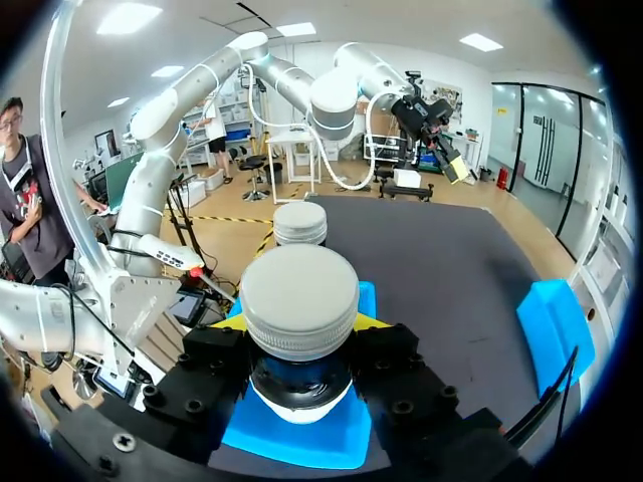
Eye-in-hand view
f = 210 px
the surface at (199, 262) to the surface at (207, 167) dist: 3.84 m
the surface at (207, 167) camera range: 3.58 m
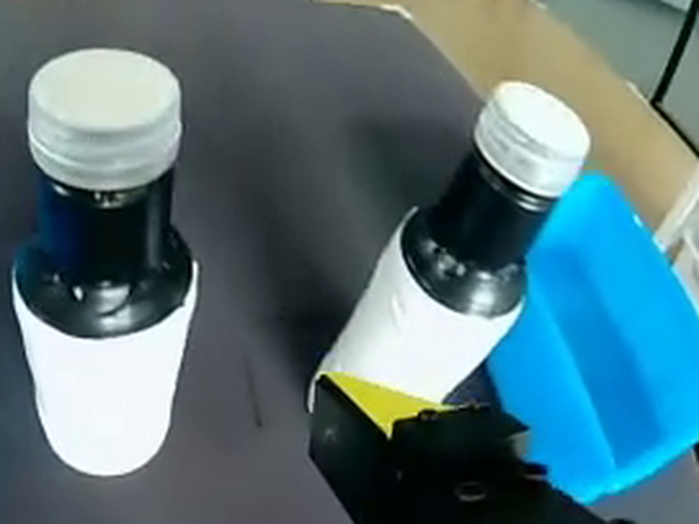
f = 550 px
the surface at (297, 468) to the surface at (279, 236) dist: 0.17 m
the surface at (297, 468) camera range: 0.28 m
